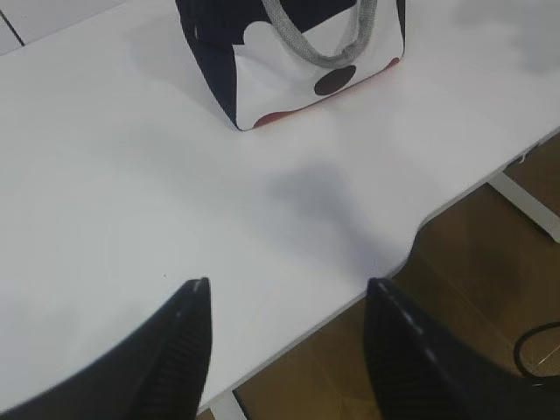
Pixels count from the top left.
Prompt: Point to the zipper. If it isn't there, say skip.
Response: skip

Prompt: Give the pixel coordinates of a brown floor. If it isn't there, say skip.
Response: column 455, row 290

